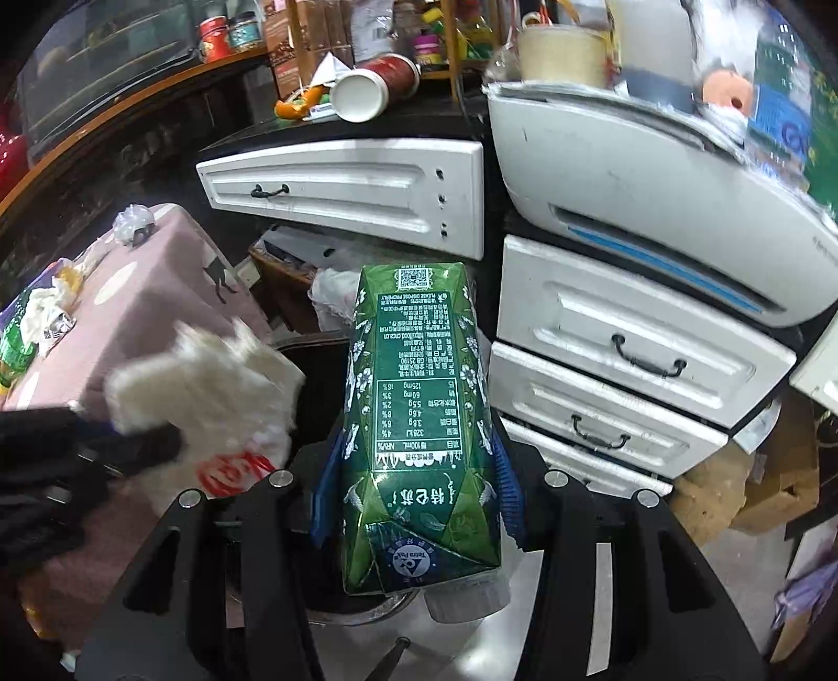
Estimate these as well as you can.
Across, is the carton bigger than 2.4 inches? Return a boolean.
false

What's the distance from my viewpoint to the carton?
~3.6 inches

